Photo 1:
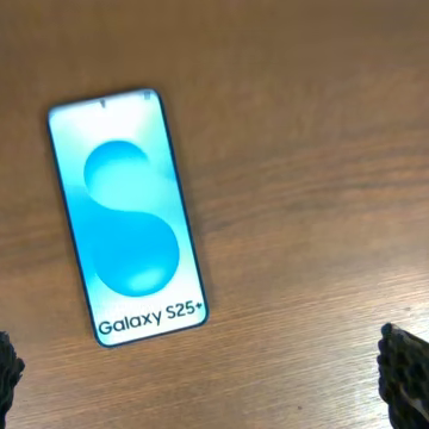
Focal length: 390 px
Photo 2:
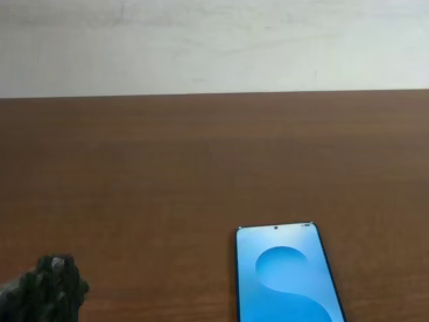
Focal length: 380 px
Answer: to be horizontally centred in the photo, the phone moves left.
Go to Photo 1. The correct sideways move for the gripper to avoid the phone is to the right.
